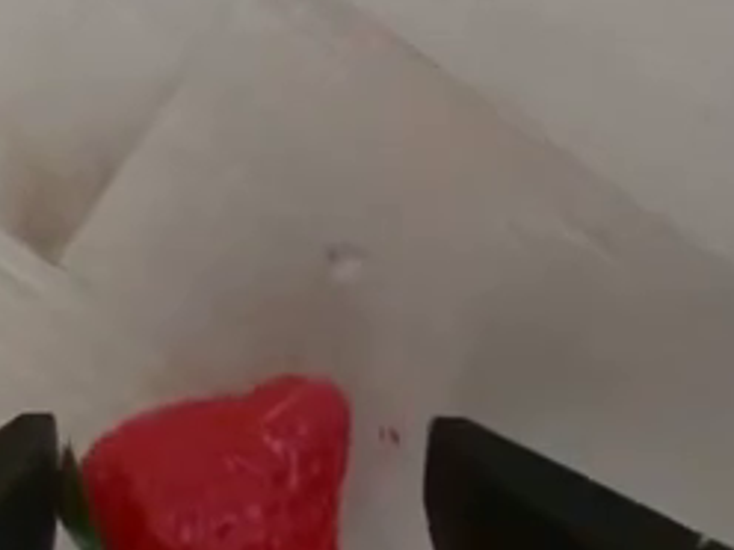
Operator: What's the camera's distance to the strawberry at (226, 521), in cm? Return JSON.
Robot: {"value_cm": 9.5}
Operator: In this photo, does the point at (495, 211) lie less than 5 centimeters from the point the shot was taken from? Return JSON.
Robot: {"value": false}
Operator: depth of the point at (714, 243)
Measure in cm. Return JSON.
Robot: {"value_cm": 11.8}
